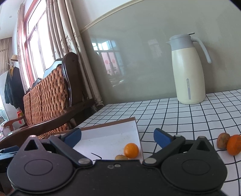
Question: Which is nearer in depth, pixel (x=114, y=95) or pixel (x=170, y=48)?
A: pixel (x=114, y=95) B: pixel (x=170, y=48)
Answer: B

Question: Which is the closer of the two, pixel (x=49, y=68) or the cream thermos jug at (x=189, y=72)?
A: pixel (x=49, y=68) B: the cream thermos jug at (x=189, y=72)
Answer: B

Question: Distance to pixel (x=37, y=27) exceeds distance to pixel (x=93, y=82) by how much?
A: 35 centimeters B: 53 centimeters C: 14 centimeters D: 22 centimeters
Answer: A

Question: How far does pixel (x=161, y=123) lie from the point of view of this shot?
A: 15 centimeters B: 33 centimeters C: 72 centimeters D: 7 centimeters
Answer: B

Question: In this picture, how far from the camera is pixel (x=201, y=82)?
A: 144 centimeters B: 16 centimeters C: 34 centimeters D: 70 centimeters
Answer: C

Question: How far off is pixel (x=49, y=68) from the cream thermos jug at (x=189, y=72)?
A: 97 centimeters B: 158 centimeters
Answer: A

Question: In three-dimensional space, how far apart are pixel (x=114, y=95) and pixel (x=93, y=82)?
A: 31 centimeters B: 9 centimeters C: 17 centimeters D: 5 centimeters
Answer: C

